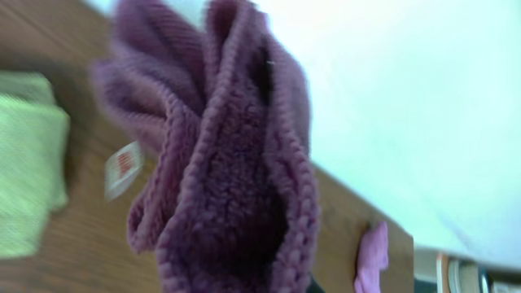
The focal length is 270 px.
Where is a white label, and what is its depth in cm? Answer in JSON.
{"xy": [124, 165], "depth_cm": 30.6}
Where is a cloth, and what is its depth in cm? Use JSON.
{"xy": [33, 120], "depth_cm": 18.1}
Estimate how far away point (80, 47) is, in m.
0.29
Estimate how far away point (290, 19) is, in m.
0.31
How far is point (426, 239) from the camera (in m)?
1.00
